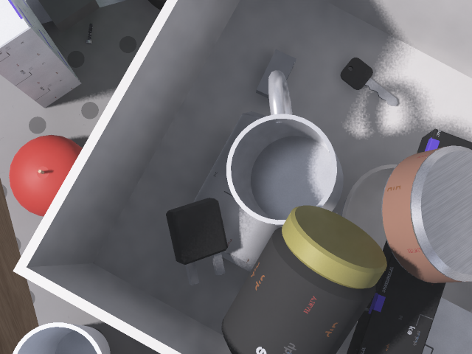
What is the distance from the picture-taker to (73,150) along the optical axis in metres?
0.647

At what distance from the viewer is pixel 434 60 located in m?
0.699

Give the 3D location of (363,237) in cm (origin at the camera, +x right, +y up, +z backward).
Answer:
(7.9, -3.7, -50.7)

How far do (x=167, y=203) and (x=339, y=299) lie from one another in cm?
25.3

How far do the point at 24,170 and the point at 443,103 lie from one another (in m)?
0.348

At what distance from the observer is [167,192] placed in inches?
27.13

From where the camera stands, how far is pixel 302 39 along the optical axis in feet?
2.300

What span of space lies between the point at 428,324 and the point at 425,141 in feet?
0.420

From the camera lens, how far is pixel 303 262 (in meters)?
0.471

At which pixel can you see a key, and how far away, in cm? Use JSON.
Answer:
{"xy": [363, 79], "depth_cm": 69.4}

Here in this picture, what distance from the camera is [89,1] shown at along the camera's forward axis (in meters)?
0.683

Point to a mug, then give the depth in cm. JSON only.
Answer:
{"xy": [282, 162], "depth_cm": 60.8}

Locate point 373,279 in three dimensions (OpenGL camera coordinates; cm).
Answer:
(8.0, -5.9, -47.7)

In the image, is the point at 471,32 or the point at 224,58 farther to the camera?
the point at 224,58

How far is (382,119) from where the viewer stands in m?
0.695

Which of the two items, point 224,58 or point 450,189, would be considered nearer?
point 450,189

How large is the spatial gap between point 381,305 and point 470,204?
92mm

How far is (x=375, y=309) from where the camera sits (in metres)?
0.549

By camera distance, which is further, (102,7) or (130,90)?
(102,7)
